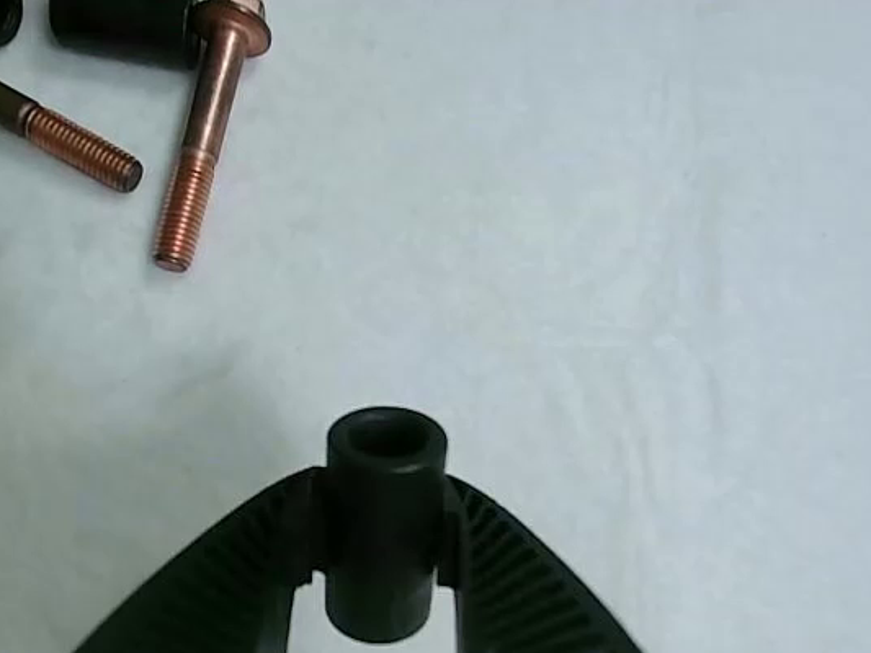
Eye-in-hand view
Prompt: How long is the black sleeve at pixel (386, 519) in actual size? A rough figure will do. Reply in plain English.
Response: About 43 mm.

Prompt: Planning a pinch grasp on the black sleeve at pixel (386, 519): how wide is it? A rough figure will do. Reply in plain English.
Response: I'd put it at 20 mm.

Prompt: Range to the black sleeve at pixel (386, 519)? A rough figure will do. Reply in plain English.
Response: It's about 120 mm away.

